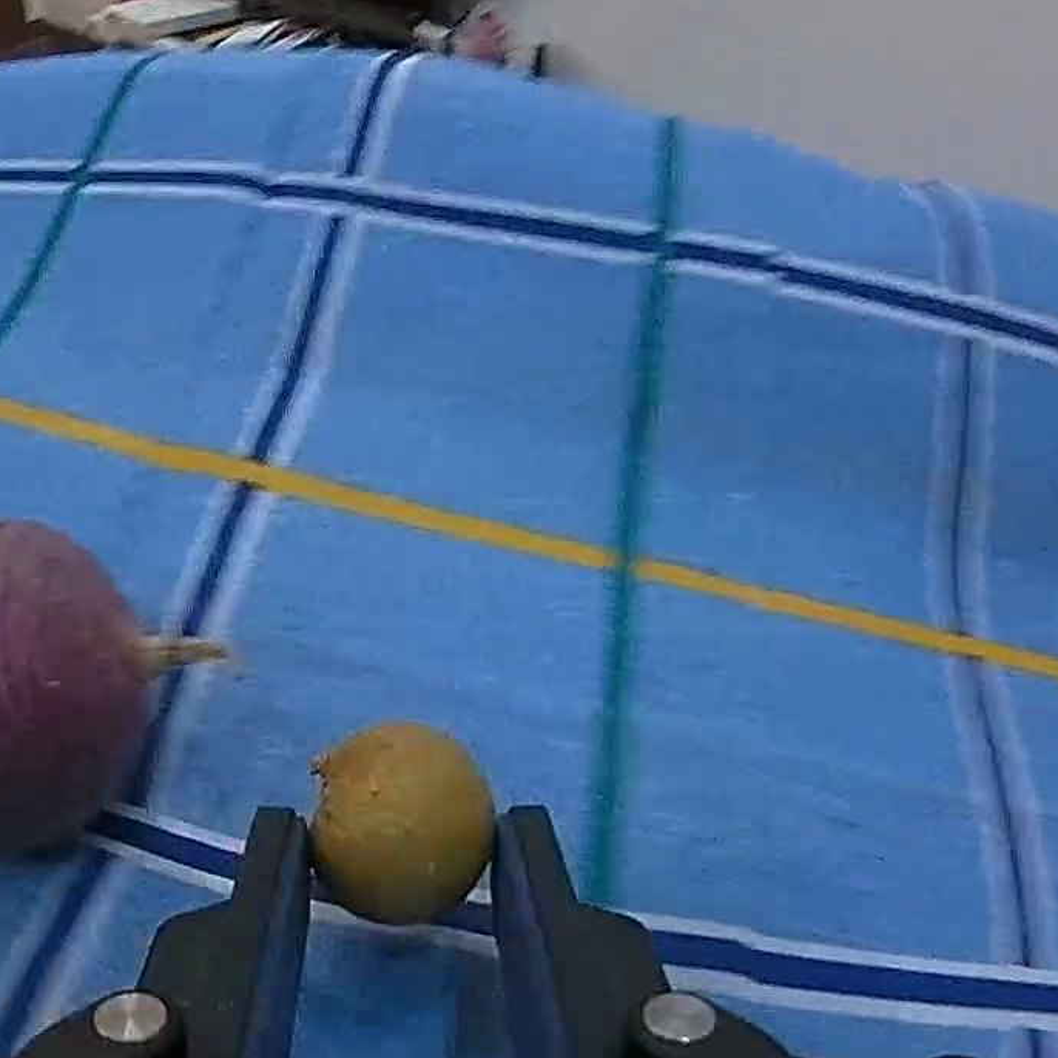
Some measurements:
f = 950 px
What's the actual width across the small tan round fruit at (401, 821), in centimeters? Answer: I'd say 2.2 cm.
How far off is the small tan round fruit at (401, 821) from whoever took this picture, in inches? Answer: Its depth is about 4.4 in.
